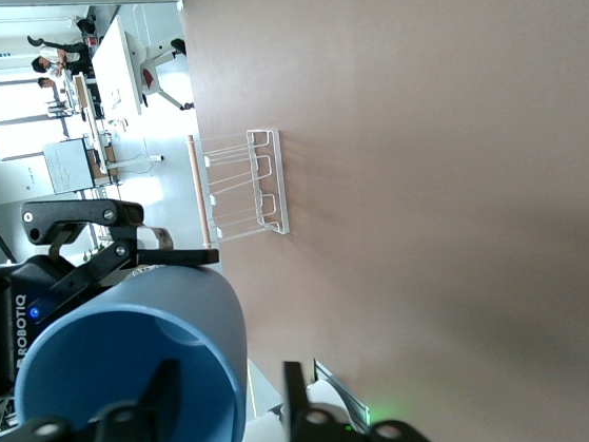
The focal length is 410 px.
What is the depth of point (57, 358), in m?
0.169
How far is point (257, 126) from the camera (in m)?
0.945
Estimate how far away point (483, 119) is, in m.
0.445
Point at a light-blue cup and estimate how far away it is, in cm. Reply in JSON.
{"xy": [95, 360], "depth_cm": 18.7}
